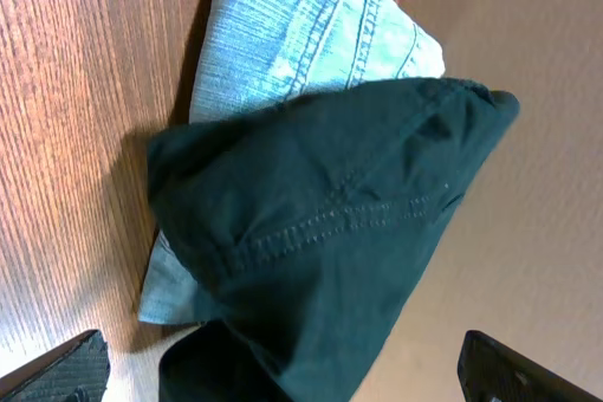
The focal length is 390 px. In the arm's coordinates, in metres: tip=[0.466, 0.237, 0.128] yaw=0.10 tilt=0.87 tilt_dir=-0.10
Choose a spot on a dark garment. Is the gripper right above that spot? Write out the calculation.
Dark garment: at (305, 190)
Going straight down, the gripper lands at: (44, 168)
Gap right in the image ≈ 0.071 m
Gap up in the image ≈ -0.006 m
Image right, in the arm's axes = (cos(yaw), sin(yaw)) = (cos(0.10), sin(0.10)) = (0.995, 0.100)
Image up, in the arm's axes = (-sin(yaw), cos(yaw)) = (-0.100, 0.995)
Move = gap right · image right + gap up · image up = 0.071 · (0.995, 0.100) + (-0.006) · (-0.100, 0.995) = (0.071, 0.001) m
New position = tip + move = (0.466, 0.237) + (0.071, 0.001) = (0.537, 0.238) m
Distance to move = √(0.071² + 0.001²) = 0.071 m
Lined up (within 0.02 m)? 0.071 ≥ 0.02, so no
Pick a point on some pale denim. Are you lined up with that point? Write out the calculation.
Pale denim: at (287, 47)
Going straight down, the gripper lands at: (44, 168)
Gap right in the image ≈ 0.108 m
Gap up in the image ≈ 0.041 m
Image right, in the arm's axes = (cos(yaw), sin(yaw)) = (cos(0.10), sin(0.10)) = (0.995, 0.100)
Image up, in the arm's axes = (-sin(yaw), cos(yaw)) = (-0.100, 0.995)
Move = gap right · image right + gap up · image up = 0.108 · (0.995, 0.100) + 0.041 · (-0.100, 0.995) = (0.103, 0.052) m
New position = tip + move = (0.466, 0.237) + (0.103, 0.052) = (0.569, 0.289) m
Distance to move = √(0.103² + 0.052²) = 0.115 m
Lined up (within 0.02 m)? 0.115 ≥ 0.02, so no
